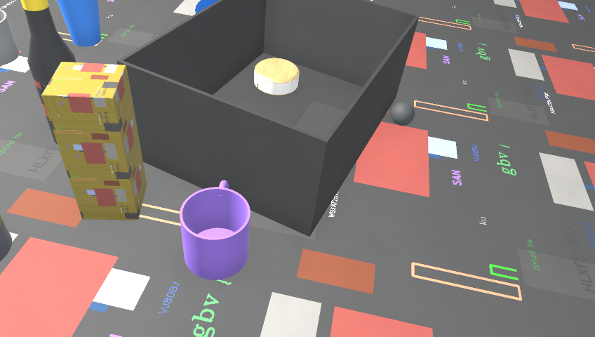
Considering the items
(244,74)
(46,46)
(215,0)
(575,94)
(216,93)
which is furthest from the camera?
(215,0)

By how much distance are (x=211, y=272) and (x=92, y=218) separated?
0.189 m

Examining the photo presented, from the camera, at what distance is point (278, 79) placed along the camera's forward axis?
851 millimetres

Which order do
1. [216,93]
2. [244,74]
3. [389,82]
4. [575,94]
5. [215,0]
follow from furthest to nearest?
[215,0] > [575,94] > [244,74] > [216,93] > [389,82]

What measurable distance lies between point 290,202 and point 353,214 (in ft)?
0.373

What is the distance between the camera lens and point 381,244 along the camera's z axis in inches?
25.28

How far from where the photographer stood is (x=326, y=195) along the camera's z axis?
64.0 centimetres

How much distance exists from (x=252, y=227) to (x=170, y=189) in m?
0.140

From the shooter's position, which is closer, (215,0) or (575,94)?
(575,94)

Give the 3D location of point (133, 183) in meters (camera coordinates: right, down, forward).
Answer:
(-0.211, 0.019, 0.598)

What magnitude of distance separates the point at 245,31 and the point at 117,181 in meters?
0.425

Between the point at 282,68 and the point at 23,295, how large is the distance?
0.560 metres

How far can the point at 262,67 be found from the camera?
2.878 feet

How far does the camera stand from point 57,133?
522 millimetres

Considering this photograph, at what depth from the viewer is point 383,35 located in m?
0.843

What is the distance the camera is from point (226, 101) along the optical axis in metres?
0.562

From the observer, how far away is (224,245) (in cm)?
53.3

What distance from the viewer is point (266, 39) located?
0.963m

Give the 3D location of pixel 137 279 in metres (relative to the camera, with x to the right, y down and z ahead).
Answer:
(-0.194, 0.135, 0.566)

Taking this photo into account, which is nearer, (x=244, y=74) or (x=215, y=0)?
(x=244, y=74)

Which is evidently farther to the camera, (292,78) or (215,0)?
(215,0)

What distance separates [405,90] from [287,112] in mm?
264

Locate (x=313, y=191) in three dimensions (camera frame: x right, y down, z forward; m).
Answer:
(0.021, 0.029, 0.582)
